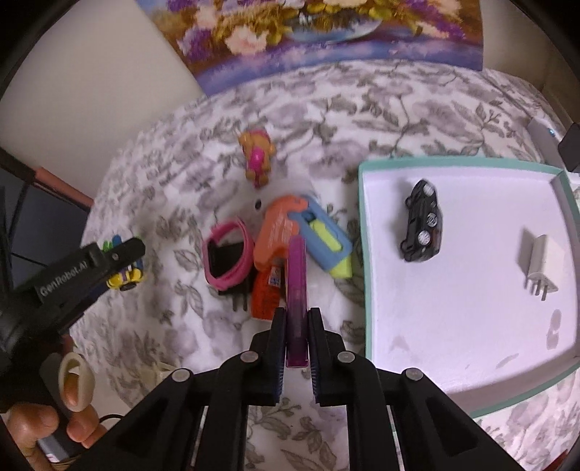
The camera is separated from point <465, 166> by 161 millimetres.
The camera sees point <166, 169> at a depth of 357 millimetres.
As far as I can tell, point <227, 255> is 211 millimetres from the camera.
In the depth comparison of point <209, 128> and point <340, 182>, the closer one is point <340, 182>.
The nearer to the camera, of point <269, 212> and point <339, 365>, is point <339, 365>.
